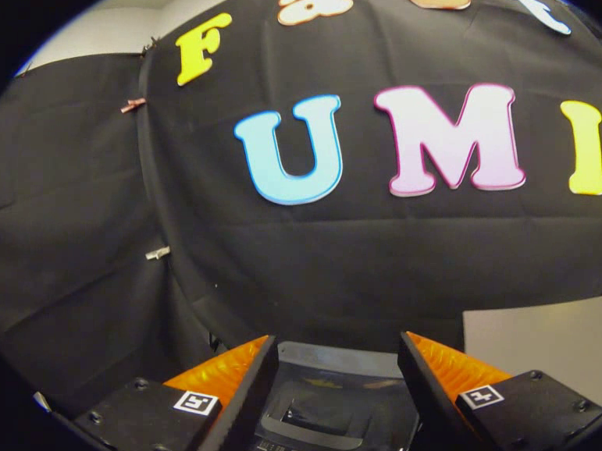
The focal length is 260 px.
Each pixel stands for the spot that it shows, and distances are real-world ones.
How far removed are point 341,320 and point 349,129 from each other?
2.203 ft

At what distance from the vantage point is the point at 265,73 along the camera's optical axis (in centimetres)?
60.9

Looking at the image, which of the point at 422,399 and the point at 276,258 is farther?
the point at 276,258

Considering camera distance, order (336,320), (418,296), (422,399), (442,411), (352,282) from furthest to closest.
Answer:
(336,320) > (352,282) > (418,296) > (422,399) > (442,411)

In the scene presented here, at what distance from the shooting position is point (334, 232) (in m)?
0.698

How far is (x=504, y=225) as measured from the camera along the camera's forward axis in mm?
486

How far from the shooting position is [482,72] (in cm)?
37.9

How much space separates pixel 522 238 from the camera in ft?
1.537

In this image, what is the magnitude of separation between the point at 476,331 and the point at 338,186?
0.505 metres

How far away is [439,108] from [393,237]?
0.396 meters

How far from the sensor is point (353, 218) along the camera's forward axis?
660 millimetres

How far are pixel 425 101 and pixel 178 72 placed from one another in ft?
2.910

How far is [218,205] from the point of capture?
2.744 ft

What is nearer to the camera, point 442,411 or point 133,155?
point 442,411

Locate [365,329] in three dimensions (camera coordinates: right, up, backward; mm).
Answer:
(205, -399, -767)

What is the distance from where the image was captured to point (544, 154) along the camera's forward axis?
37.7 cm

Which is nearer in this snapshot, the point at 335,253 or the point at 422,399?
the point at 422,399

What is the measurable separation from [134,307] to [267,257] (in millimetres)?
603

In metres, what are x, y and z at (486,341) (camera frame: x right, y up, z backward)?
(0.214, -0.158, -0.214)

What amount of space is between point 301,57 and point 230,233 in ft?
2.199

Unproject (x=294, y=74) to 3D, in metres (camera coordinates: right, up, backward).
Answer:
(-0.034, 0.468, -0.579)

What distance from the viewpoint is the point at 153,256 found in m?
0.891

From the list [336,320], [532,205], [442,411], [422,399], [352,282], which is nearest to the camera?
[442,411]
